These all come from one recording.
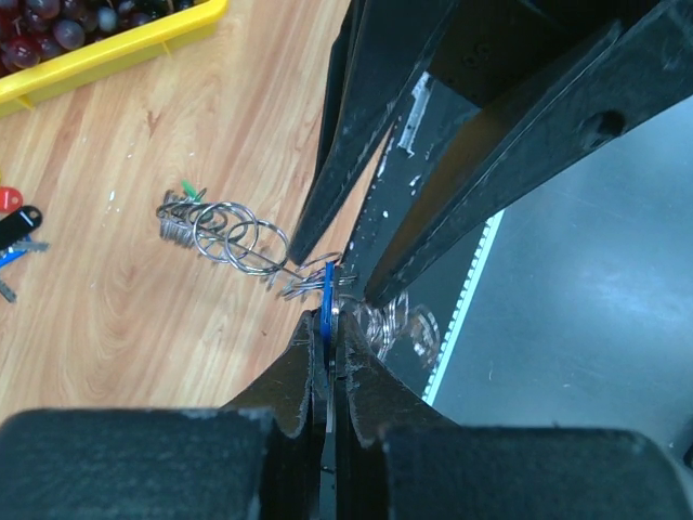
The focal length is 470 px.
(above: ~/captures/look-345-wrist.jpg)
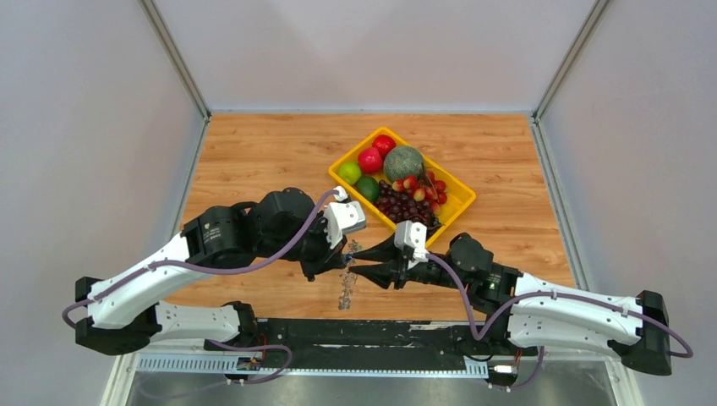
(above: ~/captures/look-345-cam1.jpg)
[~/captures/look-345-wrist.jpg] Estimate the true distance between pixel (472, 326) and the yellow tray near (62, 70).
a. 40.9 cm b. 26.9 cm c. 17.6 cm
a
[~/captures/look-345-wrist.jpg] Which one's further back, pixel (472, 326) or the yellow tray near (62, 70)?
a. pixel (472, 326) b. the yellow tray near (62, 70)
a
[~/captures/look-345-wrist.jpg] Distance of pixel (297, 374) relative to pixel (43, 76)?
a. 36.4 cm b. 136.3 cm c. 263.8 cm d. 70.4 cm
a
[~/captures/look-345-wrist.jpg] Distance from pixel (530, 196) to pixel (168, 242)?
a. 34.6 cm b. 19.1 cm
a
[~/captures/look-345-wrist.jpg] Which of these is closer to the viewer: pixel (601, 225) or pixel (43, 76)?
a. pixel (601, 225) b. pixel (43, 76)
b
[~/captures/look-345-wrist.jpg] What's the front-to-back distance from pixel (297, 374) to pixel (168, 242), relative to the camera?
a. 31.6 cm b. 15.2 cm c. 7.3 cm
a
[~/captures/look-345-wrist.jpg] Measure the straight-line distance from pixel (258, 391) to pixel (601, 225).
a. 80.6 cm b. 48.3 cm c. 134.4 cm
b
